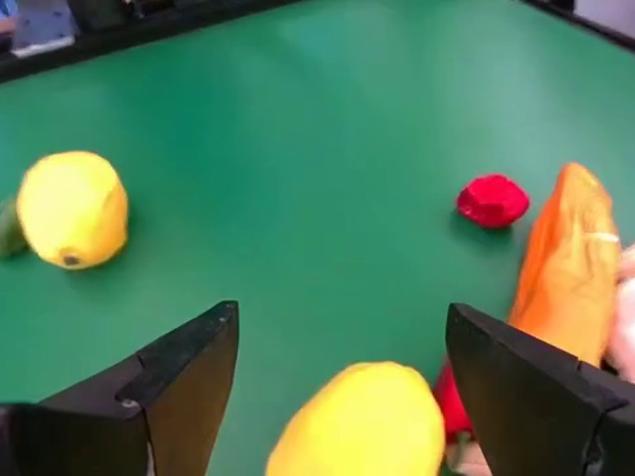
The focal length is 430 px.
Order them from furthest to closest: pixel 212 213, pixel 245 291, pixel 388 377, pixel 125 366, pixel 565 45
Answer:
pixel 565 45 → pixel 212 213 → pixel 245 291 → pixel 388 377 → pixel 125 366

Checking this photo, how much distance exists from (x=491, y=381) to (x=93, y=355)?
17.9 cm

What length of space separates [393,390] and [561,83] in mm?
286

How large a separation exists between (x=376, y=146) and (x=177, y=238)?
0.14 m

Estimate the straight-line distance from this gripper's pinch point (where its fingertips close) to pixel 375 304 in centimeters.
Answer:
9.6

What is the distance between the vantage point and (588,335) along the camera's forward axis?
0.15 metres

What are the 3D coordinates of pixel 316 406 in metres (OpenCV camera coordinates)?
(0.000, 0.053, 0.133)

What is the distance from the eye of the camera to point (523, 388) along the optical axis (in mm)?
77

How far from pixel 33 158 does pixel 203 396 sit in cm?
30.8

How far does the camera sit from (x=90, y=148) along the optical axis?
0.31m

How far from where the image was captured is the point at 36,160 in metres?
0.30

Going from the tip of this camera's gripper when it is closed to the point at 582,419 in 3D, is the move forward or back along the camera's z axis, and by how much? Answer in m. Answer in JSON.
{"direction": "back", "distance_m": 0.046}

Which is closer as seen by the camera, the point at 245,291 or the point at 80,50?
the point at 245,291

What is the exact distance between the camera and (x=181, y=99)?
1.113 ft

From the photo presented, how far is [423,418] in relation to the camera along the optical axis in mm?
127

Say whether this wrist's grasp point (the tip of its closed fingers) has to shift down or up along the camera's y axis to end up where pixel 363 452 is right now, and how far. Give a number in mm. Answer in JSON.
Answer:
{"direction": "down", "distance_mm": 40}

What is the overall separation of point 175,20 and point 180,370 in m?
0.43

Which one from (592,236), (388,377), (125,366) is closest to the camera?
(125,366)

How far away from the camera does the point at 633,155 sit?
259mm

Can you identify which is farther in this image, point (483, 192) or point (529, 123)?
point (529, 123)

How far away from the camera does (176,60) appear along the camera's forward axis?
385 mm

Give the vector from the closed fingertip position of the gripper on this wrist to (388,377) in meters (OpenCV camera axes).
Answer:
(0.015, 0.023, 0.025)

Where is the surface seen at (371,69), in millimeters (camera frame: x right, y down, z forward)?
(43, -136, 348)

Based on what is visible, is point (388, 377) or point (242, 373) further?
point (242, 373)

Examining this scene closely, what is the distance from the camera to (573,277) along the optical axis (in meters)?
0.17

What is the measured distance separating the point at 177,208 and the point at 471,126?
198mm

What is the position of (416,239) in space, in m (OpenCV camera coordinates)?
(0.052, 0.001, 0.228)
